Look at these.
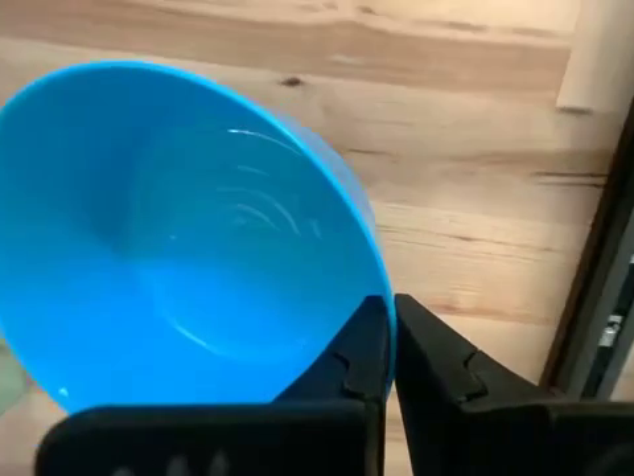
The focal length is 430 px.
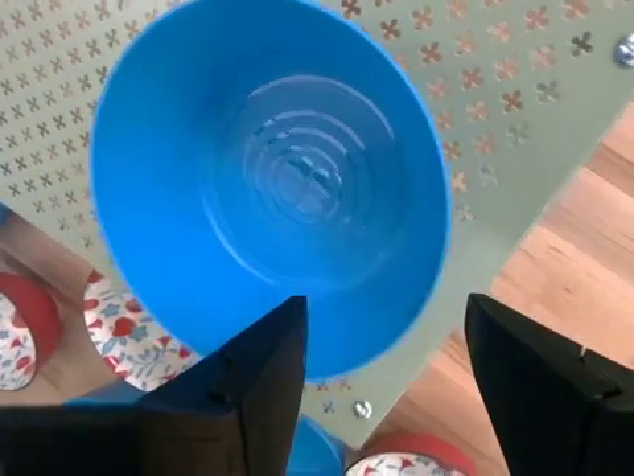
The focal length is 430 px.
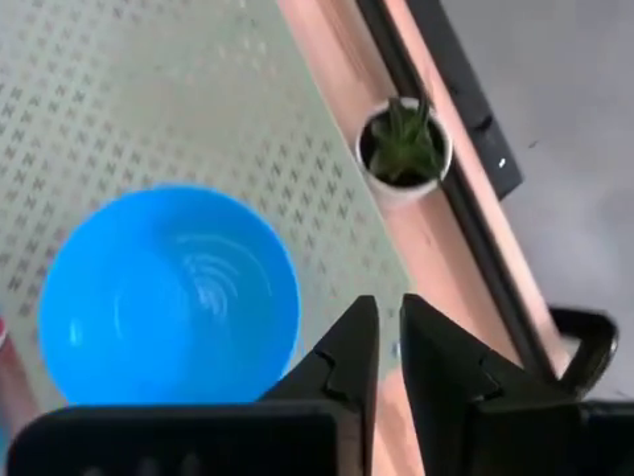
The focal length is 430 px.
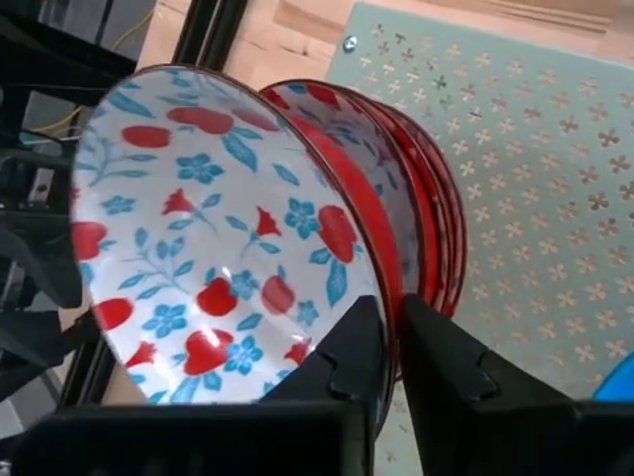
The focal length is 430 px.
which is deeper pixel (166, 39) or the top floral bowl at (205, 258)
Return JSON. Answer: {"estimate": "pixel (166, 39)"}
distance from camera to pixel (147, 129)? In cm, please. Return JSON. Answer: {"estimate_cm": 13.9}
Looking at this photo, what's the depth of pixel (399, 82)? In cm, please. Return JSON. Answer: {"estimate_cm": 22.0}
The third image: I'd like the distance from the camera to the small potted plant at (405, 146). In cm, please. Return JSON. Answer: {"estimate_cm": 31.7}
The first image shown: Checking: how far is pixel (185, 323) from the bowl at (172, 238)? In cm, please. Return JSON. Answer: {"estimate_cm": 3.2}
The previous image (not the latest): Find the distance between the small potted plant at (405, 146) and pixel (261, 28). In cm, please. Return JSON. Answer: {"estimate_cm": 12.8}
